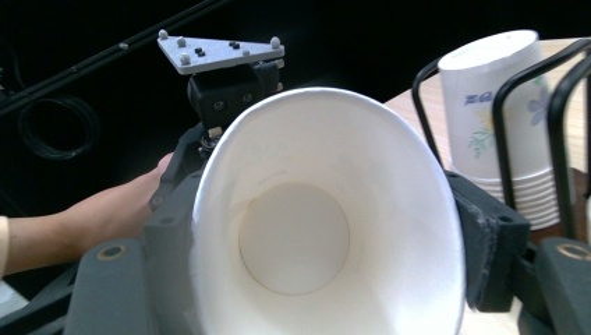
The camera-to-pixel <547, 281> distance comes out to 0.058 m.
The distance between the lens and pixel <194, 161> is 0.193 m.
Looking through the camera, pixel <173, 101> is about 1.092 m away.
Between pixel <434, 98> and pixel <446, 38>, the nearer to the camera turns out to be pixel <434, 98>.
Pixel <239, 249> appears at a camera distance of 0.118 m.
